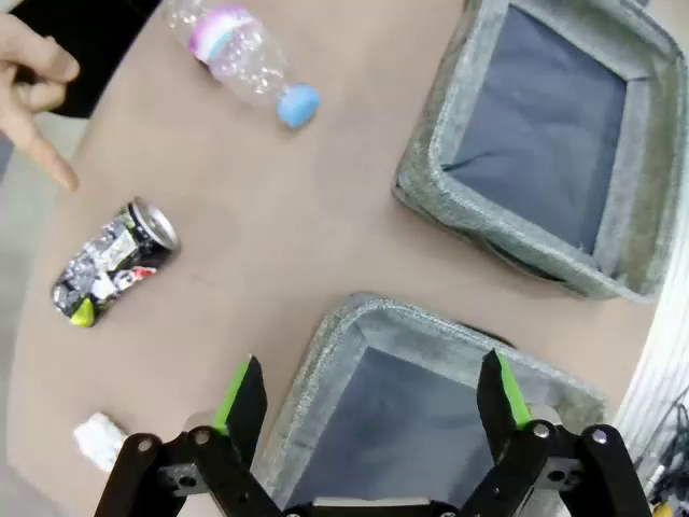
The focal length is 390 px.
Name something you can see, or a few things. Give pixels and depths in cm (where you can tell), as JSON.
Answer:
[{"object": "crushed silver can", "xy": [113, 265], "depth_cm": 25.3}, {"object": "basket", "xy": [431, 336]}]

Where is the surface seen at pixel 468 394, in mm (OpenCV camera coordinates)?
(101, 109, 303)

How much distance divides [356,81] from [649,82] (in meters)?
0.326

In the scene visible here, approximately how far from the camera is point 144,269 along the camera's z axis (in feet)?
0.882

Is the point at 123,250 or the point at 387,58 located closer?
the point at 123,250

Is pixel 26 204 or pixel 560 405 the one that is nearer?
pixel 560 405

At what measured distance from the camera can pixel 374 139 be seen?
1.004ft

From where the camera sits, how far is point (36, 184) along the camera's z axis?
3.850 feet

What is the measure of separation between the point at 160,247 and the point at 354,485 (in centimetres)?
25.0

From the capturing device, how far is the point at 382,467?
0.988ft

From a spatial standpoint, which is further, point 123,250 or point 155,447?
point 123,250

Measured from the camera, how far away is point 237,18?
254mm

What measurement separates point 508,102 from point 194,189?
0.917 ft

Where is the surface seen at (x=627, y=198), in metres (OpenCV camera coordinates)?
(0.271, -0.064, 0.309)

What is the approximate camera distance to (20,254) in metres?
1.160

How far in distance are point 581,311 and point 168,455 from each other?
0.347 metres

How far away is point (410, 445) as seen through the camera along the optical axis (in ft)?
0.992

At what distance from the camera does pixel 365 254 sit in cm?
30.5
